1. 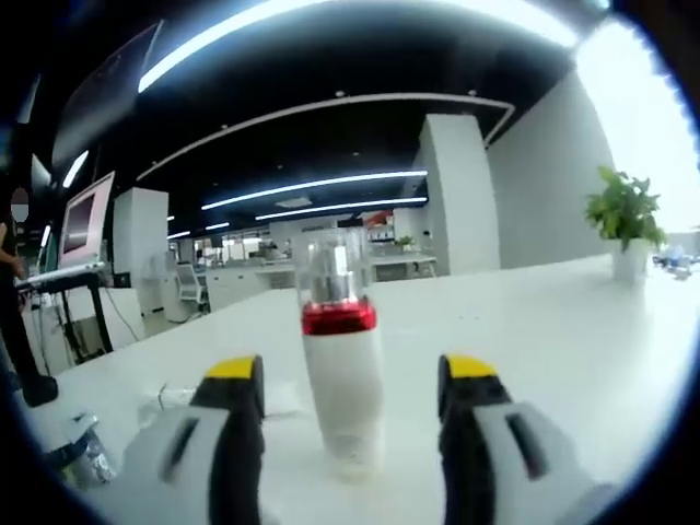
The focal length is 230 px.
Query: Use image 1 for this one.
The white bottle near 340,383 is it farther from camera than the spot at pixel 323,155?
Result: No
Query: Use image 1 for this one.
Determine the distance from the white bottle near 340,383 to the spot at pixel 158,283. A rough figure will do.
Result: They're about 4.3 m apart.
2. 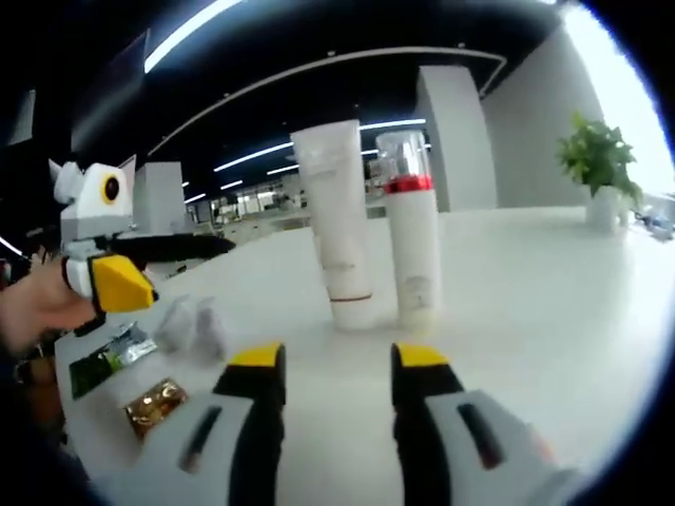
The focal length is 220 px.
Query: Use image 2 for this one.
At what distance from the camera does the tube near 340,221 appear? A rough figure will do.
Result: The camera is 0.2 m from the tube near 340,221.
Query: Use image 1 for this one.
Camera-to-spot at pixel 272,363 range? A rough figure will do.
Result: Looks like 0.3 m.
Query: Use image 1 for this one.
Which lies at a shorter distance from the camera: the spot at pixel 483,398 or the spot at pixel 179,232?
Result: The spot at pixel 483,398 is closer to the camera.
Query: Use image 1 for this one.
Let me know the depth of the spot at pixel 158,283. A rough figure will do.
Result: That's 2.9 m.
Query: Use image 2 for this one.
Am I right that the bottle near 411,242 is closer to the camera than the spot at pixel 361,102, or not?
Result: Yes
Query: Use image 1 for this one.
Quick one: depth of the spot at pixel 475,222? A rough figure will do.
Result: Maybe 2.4 m.
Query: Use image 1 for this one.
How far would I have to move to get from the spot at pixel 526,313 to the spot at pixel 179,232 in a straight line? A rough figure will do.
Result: Around 6.1 m, point to point.
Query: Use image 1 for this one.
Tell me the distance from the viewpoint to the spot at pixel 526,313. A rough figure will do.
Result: 0.4 m, roughly.
